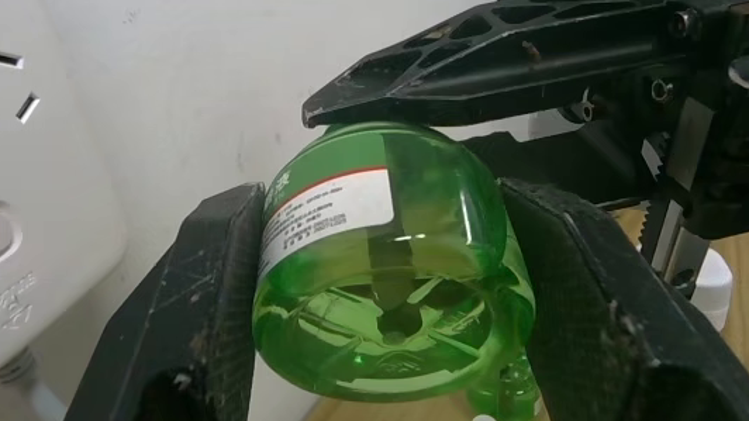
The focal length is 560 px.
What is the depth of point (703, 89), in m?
0.102
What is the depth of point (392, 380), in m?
0.083
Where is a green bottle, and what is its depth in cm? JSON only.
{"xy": [390, 300], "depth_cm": 7.6}
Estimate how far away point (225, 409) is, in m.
0.064
